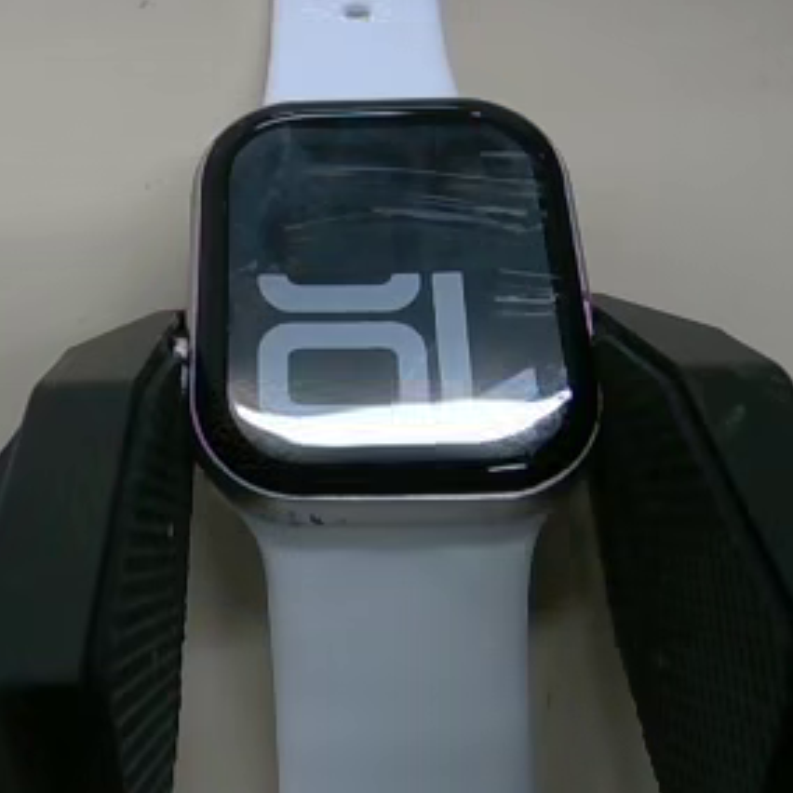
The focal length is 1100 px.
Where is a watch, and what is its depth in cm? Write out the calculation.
Pixel: (392, 322)
Endpoints: (190, 293), (580, 281)
Apparent size = √((580 − 190)² + (293 − 281)²) = 390 px
True size ≈ 3.3 cm
Depth = focal length × true size ÷ apparent size = 1100 × 3.3 ÷ 390 = 9.3 cm
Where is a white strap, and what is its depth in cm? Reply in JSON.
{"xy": [353, 9], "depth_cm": 12.5}
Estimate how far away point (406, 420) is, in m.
0.084
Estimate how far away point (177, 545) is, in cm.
8.5
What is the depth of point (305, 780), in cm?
8.1
